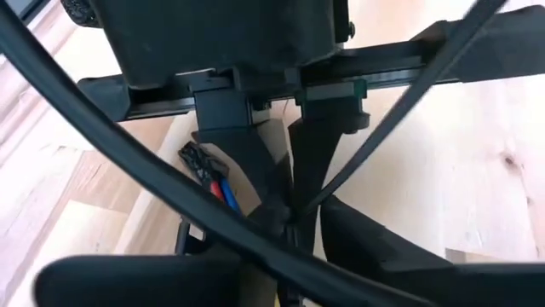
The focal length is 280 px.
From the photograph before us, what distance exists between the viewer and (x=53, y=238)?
0.523 ft

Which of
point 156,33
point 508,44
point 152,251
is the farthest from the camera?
point 152,251

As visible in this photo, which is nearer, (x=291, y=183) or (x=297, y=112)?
(x=291, y=183)

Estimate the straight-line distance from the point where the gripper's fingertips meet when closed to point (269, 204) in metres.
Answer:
0.020

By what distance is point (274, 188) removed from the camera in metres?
0.125

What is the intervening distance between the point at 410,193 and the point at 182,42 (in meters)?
0.143

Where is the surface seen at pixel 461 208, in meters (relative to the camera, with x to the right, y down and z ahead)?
(0.104, 0.029, 0.150)

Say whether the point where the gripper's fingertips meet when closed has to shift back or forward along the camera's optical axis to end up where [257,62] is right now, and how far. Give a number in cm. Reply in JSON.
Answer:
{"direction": "back", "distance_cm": 4.3}

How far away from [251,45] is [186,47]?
0.053ft

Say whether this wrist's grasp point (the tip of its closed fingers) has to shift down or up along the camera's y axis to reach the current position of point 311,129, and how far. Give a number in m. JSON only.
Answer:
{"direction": "up", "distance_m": 0.029}

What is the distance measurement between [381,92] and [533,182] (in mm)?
99

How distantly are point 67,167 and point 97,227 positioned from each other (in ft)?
0.170

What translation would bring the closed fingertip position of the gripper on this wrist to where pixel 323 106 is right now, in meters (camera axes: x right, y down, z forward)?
(0.010, -0.039, 0.004)

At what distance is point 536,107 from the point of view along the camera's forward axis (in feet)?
0.574

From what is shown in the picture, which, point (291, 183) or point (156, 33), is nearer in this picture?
point (156, 33)

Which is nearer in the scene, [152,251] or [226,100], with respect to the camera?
[226,100]

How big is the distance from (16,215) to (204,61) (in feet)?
0.599

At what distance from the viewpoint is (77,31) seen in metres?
0.247

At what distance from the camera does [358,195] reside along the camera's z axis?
157 millimetres

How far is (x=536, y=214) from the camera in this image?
0.477 ft

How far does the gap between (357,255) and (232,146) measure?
0.072m

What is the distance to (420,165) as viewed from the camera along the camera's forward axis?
0.535 ft

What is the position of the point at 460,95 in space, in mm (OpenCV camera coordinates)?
(127, -40, 184)

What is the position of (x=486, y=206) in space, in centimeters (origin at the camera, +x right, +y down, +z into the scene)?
(11.7, 2.8, 14.9)

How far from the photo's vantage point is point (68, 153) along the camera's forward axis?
0.611 feet

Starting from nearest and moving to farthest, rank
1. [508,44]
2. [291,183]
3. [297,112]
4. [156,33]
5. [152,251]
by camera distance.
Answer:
[156,33], [508,44], [291,183], [152,251], [297,112]

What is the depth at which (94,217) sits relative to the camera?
6.44 inches
